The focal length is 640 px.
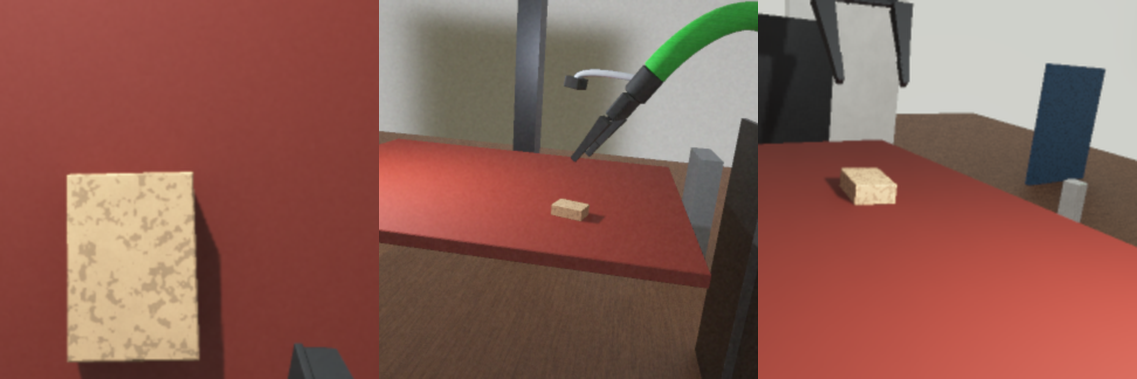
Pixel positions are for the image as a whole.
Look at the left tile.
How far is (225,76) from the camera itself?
0.293 meters

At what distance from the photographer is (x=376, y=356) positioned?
290mm

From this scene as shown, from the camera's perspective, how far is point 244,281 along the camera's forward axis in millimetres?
287

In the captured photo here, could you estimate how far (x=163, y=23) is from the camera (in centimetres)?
29.2

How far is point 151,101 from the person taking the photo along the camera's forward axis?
28.9 cm

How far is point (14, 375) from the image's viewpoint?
0.277m

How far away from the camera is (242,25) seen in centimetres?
29.5

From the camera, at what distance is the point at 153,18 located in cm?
29.2
